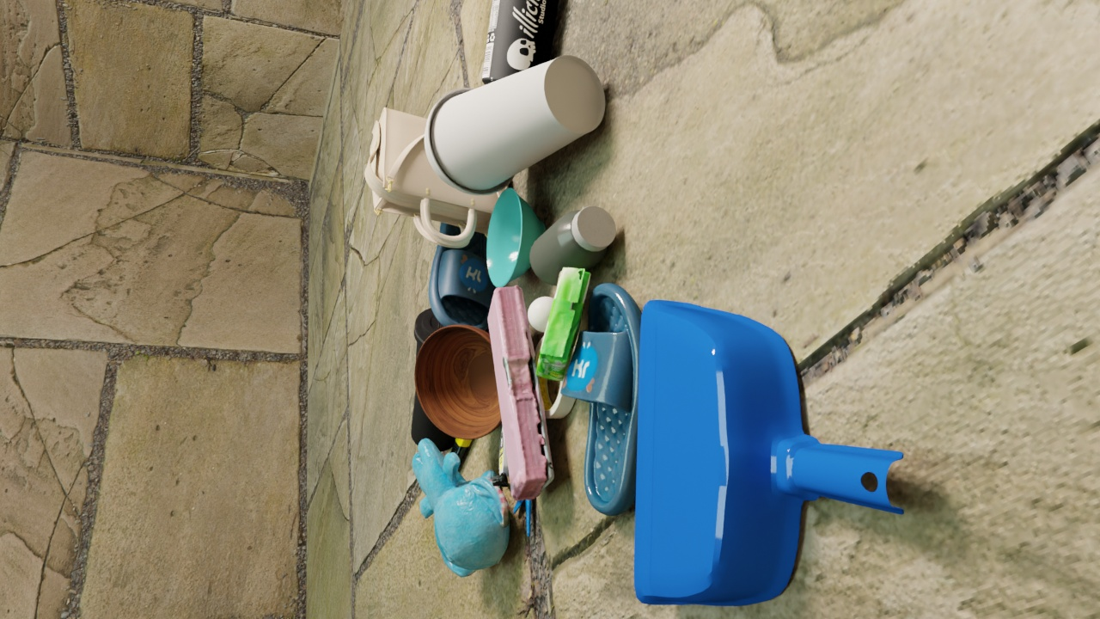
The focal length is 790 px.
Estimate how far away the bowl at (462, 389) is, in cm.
102.3
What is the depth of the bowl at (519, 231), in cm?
96.6
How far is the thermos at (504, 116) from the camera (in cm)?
89.6
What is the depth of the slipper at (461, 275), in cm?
109.0
